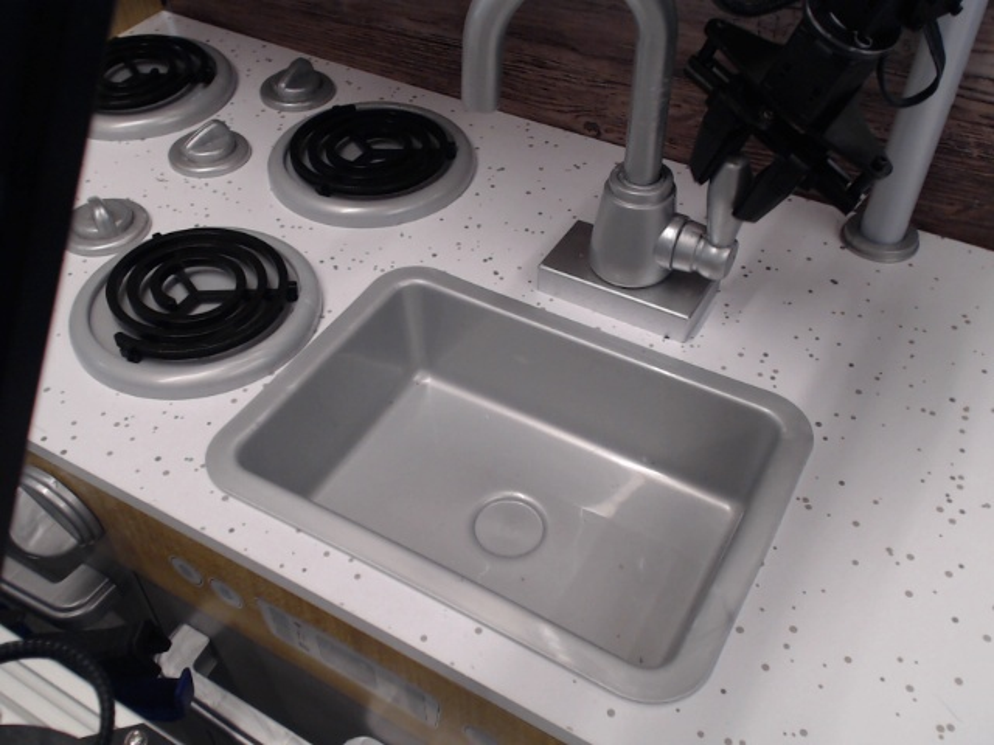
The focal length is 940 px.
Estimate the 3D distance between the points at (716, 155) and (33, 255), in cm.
35.9
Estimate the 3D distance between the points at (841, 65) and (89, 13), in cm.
31.9
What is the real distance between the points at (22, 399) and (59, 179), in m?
0.04
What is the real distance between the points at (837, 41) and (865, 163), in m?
0.06
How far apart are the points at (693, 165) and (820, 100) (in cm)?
7.7
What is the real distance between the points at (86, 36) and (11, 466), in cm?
7.5
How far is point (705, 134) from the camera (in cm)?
43.8
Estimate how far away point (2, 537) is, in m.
0.17
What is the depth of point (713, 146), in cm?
43.9
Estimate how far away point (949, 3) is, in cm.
36.0
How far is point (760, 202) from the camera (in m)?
0.44
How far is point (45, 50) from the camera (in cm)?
13.1
